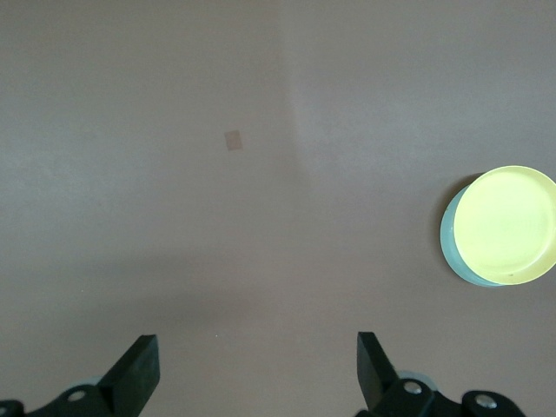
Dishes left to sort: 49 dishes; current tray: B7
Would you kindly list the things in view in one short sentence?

There are a yellow-green round dish, a light blue dish, a small pinkish square mark, a grey surface and two black gripper fingers.

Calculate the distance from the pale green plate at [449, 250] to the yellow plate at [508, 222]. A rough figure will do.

108 millimetres

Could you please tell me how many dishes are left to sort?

49 dishes

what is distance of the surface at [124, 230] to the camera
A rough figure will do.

534 millimetres

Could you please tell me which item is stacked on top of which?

Yellow-green dish on a light blue one

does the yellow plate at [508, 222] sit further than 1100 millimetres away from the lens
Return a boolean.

false

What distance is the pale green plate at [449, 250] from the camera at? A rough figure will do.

529 millimetres

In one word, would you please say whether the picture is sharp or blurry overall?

Sharp

